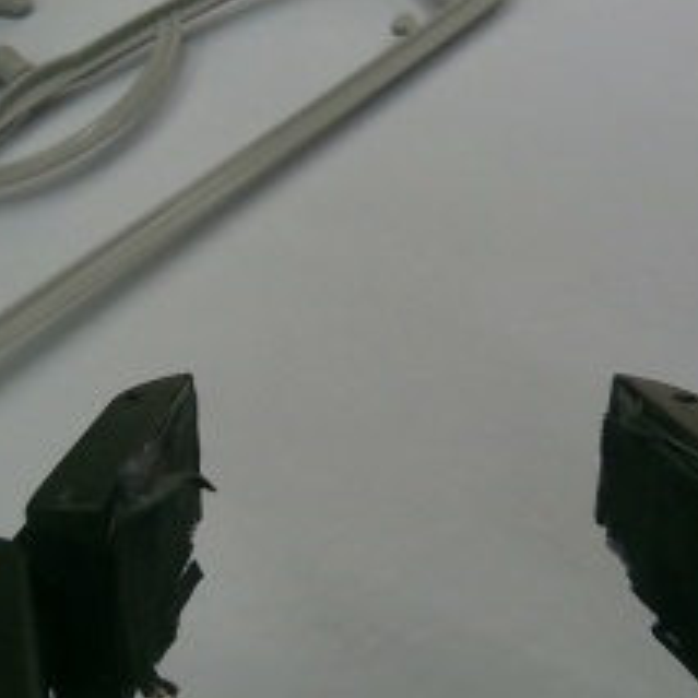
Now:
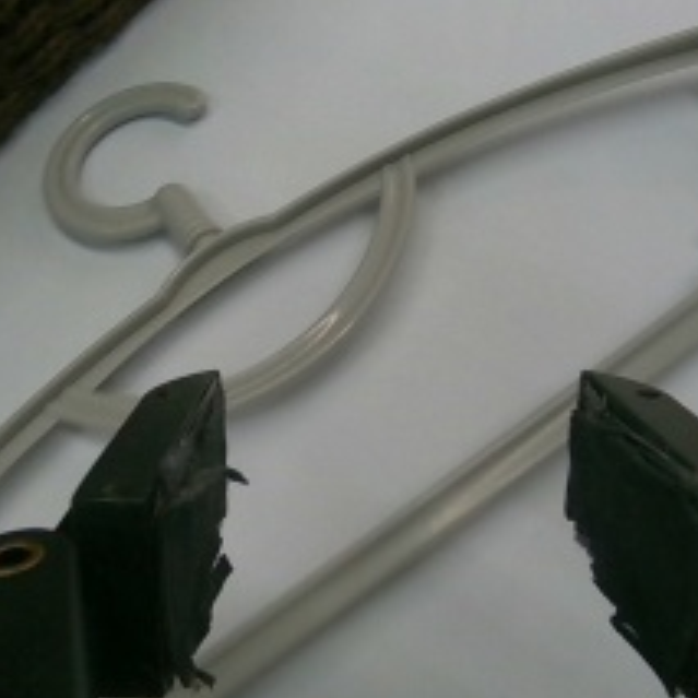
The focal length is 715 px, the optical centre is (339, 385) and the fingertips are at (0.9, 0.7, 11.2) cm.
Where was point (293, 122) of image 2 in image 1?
[97, 8]
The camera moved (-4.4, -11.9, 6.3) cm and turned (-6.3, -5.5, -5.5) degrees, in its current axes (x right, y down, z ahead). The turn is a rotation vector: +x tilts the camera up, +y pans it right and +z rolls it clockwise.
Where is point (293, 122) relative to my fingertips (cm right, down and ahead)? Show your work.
Match in image 1: (97, 8)
Lens distortion: small
Corrected for the turn = (97, 8) rotated by (6.3, 5.5, 5.5) degrees = (200, -107)
Disparity in y = -107 − 122 = -229 px
Pixels from centre = -107 − 385 = -492 px
Depth = (focal length × move down − pixels from centre × move ahead) ÷ disparity = (715 × (-11.9) − (-492) × 6.3) ÷ (-229) = (-8508.5 − (-3099.6)) ÷ (-229) = -5408.9 ÷ (-229) = 23.6 cm
Right of the camera = (x − centre x) × depth ÷ focal length = (293 − 339) × 23.6 ÷ 715 = -1.5 cm
Down from the camera = (y − centre y) × depth ÷ focal length = (122 − 385) × 23.6 ÷ 715 = -8.7 cm
From the fingertips = (right, down, depth) − fingertips = (-1.5, -8.7, 23.6) − (0.9, 0.7, 11.2) = (-2.4, -9.4, 12.4) cm
Between the fingers? no
